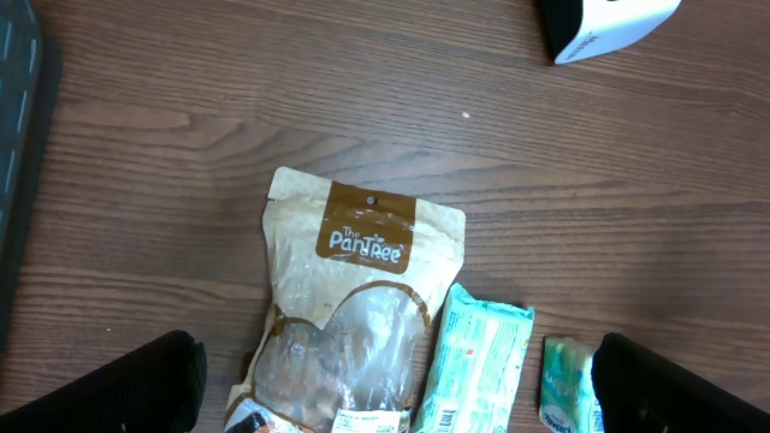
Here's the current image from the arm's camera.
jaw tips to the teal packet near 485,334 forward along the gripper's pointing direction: 16.2 cm.
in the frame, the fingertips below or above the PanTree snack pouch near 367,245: Below.
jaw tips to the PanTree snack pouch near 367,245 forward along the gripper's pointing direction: 17.8 cm.
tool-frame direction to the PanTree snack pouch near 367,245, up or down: Down.
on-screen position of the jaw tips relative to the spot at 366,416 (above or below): Above.
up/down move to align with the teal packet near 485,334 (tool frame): 14.4 cm down.
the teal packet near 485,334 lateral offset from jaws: 7.8 cm right.
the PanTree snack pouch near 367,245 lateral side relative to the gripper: Left.
